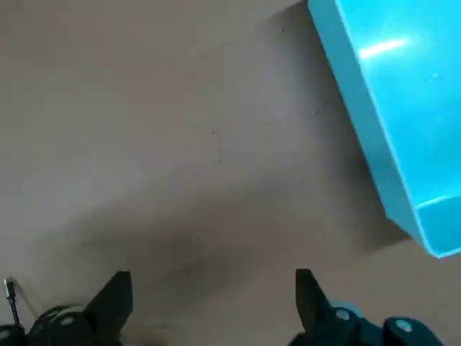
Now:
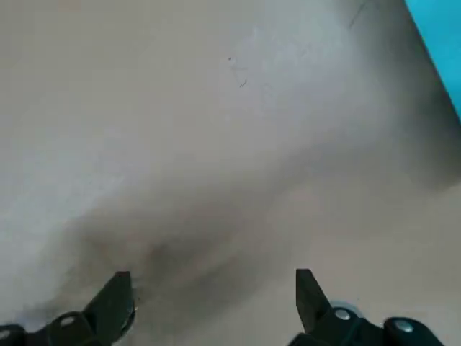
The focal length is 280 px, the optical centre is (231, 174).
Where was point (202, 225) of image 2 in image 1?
[176, 252]
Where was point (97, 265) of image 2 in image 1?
[92, 269]
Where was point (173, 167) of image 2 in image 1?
[161, 205]
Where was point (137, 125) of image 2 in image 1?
[140, 170]
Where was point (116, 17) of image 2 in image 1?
[137, 89]
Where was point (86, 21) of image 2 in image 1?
[115, 88]
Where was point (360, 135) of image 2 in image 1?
[305, 205]
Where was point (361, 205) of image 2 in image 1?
[299, 259]
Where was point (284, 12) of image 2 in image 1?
[261, 106]
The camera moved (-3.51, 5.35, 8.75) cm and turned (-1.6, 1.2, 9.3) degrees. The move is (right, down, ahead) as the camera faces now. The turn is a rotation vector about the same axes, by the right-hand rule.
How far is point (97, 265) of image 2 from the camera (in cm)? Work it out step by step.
Match in image 1: (92, 269)
Lens distortion: small
Without the rotation = (92, 269) rotated by (1.6, -1.2, -9.3) degrees = (103, 283)
Parallax in y = 283 - 265 = 18 px
Pixels from centre = 283 - 174 = 109 px
Depth = (focal length × move down - pixels from centre × move ahead) / parallax = (280 × 5.35 - 109 × 8.75) / 18 = (1498 - 953.75) / 18 = 544.25 / 18 = 30.2 cm
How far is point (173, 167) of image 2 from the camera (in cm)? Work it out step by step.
Match in image 1: (161, 205)
Lens distortion: small
Without the rotation = (161, 205) rotated by (1.6, -1.2, -9.3) degrees = (160, 209)
Parallax in y = 209 - 167 = 42 px
Pixels from centre = 209 - 174 = 35 px
Depth = (focal length × move down - pixels from centre × move ahead) / parallax = (280 × 5.35 - 35 × 8.75) / 42 = (1498 - 306.25) / 42 = 1191.75 / 42 = 28.4 cm
